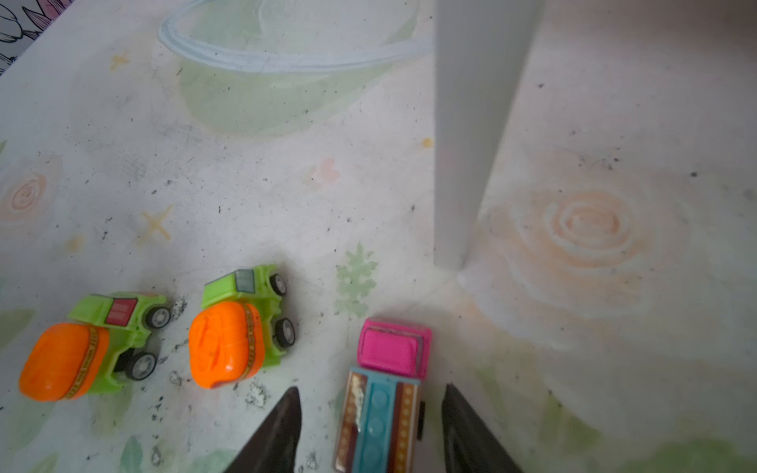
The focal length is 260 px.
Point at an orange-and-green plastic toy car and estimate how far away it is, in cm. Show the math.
Position in the image: (85, 357)
Opposite edges: (86, 297), (101, 393)
Size in the image = √((101 − 86)² + (393 − 297)²) = 97 px
True size ≈ 4.3 cm
Distance from the camera = focal length × true size / size in the image = 260 × 4.3 / 97 = 11.5 cm
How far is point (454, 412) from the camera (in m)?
0.079
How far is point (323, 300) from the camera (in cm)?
13.5
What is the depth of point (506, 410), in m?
0.106
